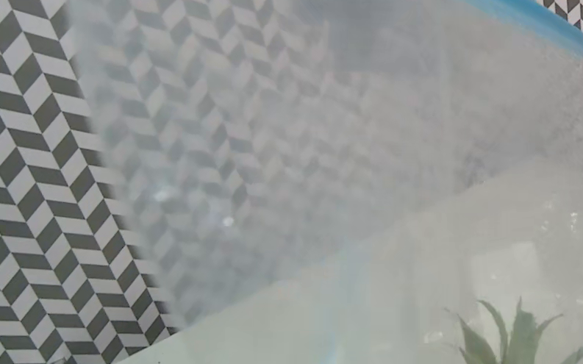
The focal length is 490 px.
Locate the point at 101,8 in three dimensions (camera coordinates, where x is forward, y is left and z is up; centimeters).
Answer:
(8.1, 2.8, 2.5)

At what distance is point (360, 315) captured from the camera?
10.6 cm

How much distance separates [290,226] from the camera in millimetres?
108

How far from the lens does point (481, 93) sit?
0.138 meters

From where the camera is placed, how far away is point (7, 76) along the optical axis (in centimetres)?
55.6

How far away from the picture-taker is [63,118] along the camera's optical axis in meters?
0.578

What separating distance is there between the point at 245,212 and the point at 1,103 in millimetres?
540

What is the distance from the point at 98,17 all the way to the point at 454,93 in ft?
0.283

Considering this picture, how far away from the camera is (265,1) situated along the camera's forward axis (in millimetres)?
93

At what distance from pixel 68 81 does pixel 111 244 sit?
0.180 m

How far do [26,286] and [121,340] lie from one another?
121mm

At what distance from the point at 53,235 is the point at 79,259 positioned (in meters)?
0.038

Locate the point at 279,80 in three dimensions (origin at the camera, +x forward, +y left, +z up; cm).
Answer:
(9.8, 0.1, 1.8)

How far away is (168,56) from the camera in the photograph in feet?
0.287

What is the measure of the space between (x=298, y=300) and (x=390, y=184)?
3.2cm

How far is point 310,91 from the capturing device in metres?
0.101

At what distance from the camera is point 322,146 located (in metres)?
0.105

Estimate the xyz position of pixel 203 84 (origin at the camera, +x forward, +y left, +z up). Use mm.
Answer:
(92, 14, 16)
